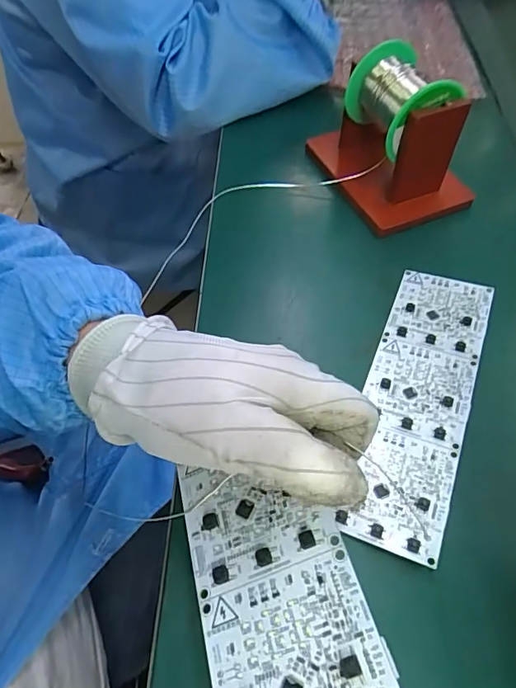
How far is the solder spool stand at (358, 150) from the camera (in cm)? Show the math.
Opposite edges: (305, 143), (457, 143)
Physical size ≈ 12.9 cm
Size in pixels = 457 − 305 = 152 px
Focal length ≈ 470 px
Distance = focal length × physical size / size in pixels = 470 × 12.9 / 152 = 39.9 cm
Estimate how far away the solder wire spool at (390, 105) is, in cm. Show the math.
Opposite edges: (386, 156), (461, 84)
Physical size ≈ 8.5 cm
Size in pixels = √((461 − 386)² + (156 − 84)²) = 104 px
Distance = focal length × physical size / size in pixels = 470 × 8.5 / 104 = 38.4 cm
